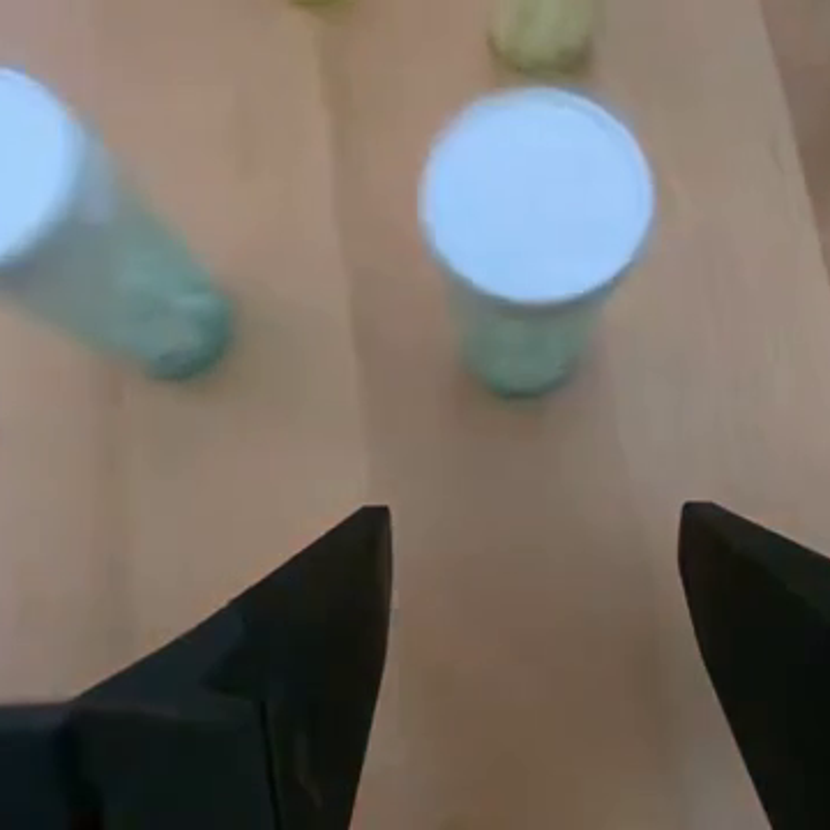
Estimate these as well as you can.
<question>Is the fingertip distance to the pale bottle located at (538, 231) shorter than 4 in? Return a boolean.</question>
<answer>True</answer>
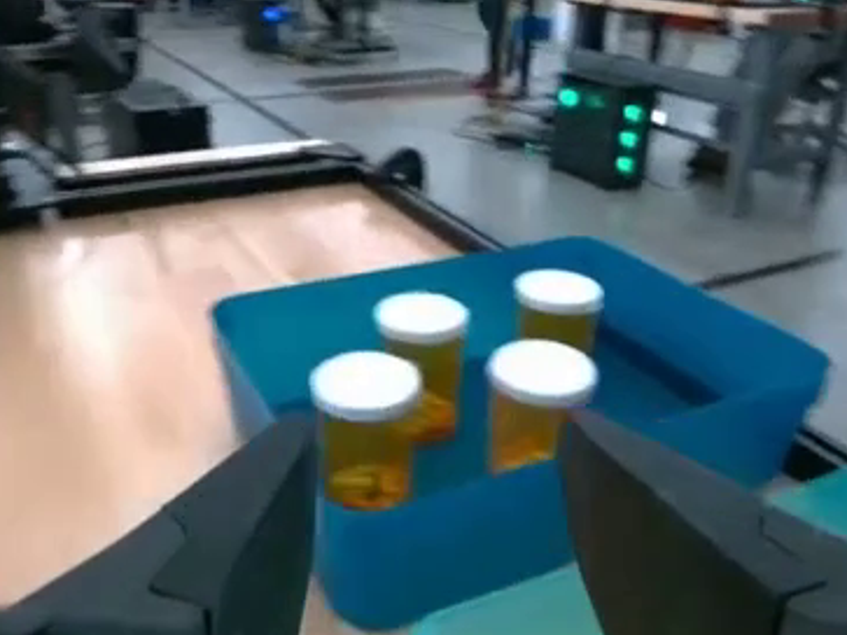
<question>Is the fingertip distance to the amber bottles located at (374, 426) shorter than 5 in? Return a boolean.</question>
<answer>False</answer>
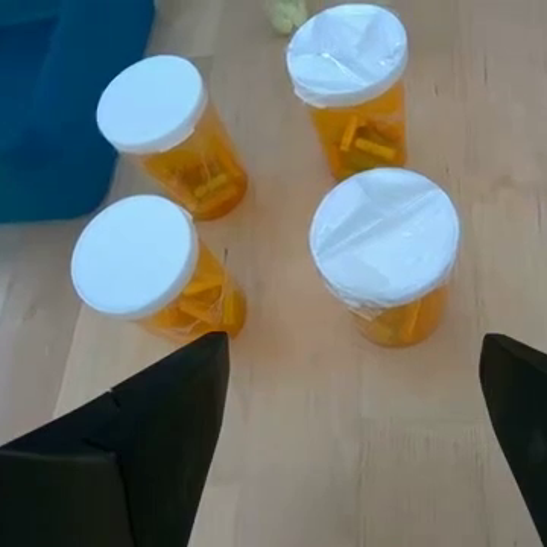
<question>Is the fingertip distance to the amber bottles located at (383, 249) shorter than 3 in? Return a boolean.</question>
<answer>True</answer>
